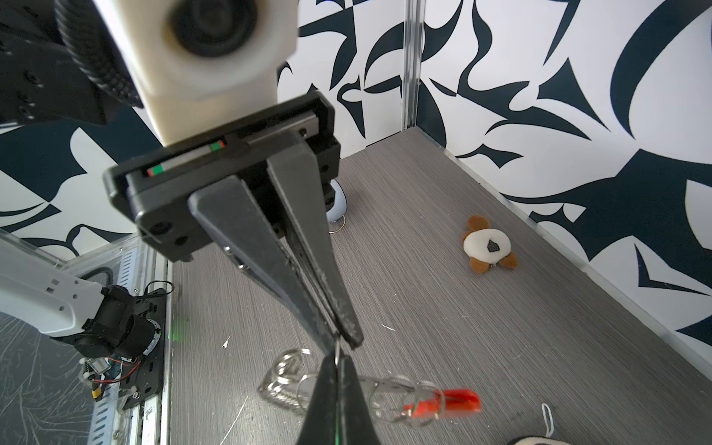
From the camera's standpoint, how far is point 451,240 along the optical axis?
1.619ft

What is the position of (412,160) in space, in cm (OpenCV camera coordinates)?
(18.9, -15.8, 64.7)

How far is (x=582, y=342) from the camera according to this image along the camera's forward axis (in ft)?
1.19

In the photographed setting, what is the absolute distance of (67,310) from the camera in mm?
331

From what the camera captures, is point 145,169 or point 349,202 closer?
point 145,169

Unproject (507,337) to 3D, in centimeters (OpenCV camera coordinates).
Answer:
(25.7, 16.2, 38.1)

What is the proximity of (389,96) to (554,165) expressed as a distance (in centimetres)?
43.9

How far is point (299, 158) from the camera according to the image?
0.11m

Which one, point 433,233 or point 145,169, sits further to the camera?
point 433,233

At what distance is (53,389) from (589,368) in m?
0.88

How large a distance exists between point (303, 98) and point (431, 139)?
67.8 cm

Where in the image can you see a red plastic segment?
(451, 403)

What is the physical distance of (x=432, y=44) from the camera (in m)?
0.59

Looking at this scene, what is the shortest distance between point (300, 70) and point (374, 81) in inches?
8.09

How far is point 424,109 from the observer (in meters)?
0.71

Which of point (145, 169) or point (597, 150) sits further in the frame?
point (597, 150)

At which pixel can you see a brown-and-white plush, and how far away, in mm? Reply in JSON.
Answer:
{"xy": [489, 244], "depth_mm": 435}

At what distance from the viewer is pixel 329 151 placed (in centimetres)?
13.4

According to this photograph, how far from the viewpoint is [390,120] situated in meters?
0.77

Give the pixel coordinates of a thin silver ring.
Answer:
(337, 352)
